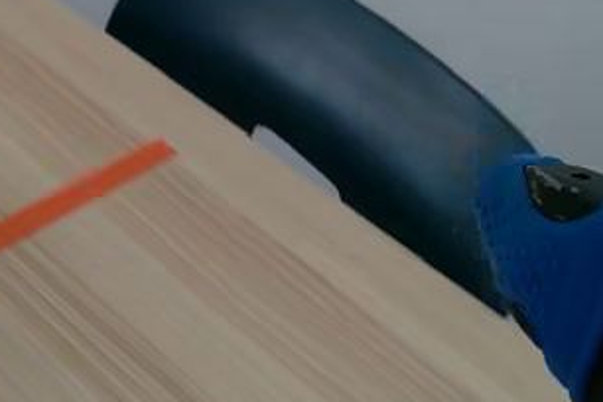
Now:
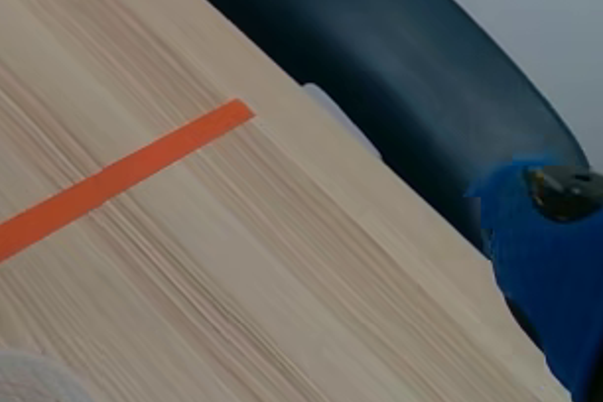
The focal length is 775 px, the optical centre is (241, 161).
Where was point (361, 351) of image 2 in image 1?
[291, 382]
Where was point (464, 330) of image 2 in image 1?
[415, 352]
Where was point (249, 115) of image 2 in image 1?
[171, 153]
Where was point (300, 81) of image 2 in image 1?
[244, 126]
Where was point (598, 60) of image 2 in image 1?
out of view
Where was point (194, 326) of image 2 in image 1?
[93, 367]
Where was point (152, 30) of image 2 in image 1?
[70, 82]
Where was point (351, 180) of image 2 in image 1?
[285, 208]
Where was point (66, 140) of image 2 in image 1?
out of view
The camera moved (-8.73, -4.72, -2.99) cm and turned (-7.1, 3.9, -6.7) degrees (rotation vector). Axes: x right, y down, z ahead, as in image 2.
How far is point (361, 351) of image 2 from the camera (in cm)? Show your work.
Same point in image 1: (291, 382)
Lens distortion: small
Corrected for the turn = (291, 382) rotated by (7.1, -3.9, 6.7) degrees = (218, 282)
Disparity in x = 218 - 361 = -143 px
Pixels from centre = 218 - 241 = -23 px
Depth = (focal length · move right - pixels from centre · move ahead) / disparity = (775 · (-8.73) - (-23) · (-2.99)) / (-143) = (-6765.75 - 68.77) / (-143) = -6834.52 / (-143) = 47.8 cm
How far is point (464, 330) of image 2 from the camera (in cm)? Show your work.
Same point in image 1: (415, 352)
Lens distortion: small
Corrected for the turn = (415, 352) rotated by (7.1, -3.9, 6.7) degrees = (340, 266)
Disparity in x = 340 - 464 = -124 px
Pixels from centre = 340 - 241 = 99 px
Depth = (focal length · move right - pixels from centre · move ahead) / disparity = (775 · (-8.73) - 99 · (-2.99)) / (-124) = (-6765.75 - (-296.01)) / (-124) = -6469.74 / (-124) = 52.2 cm
